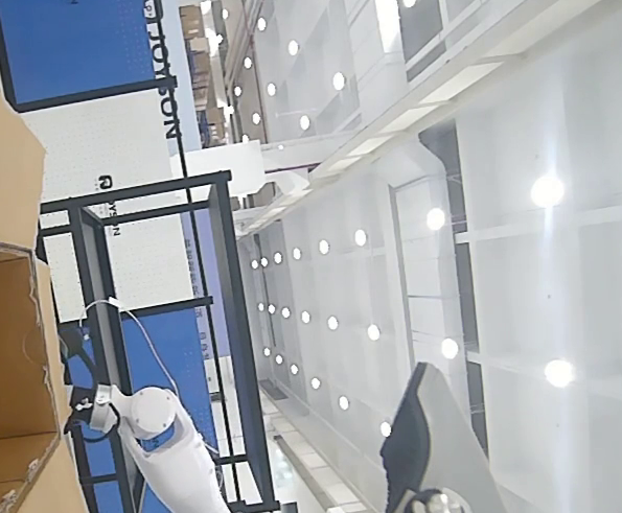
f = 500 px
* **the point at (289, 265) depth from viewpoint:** 704cm
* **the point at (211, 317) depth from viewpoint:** 319cm
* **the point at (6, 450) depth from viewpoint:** 49cm
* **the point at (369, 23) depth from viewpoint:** 541cm
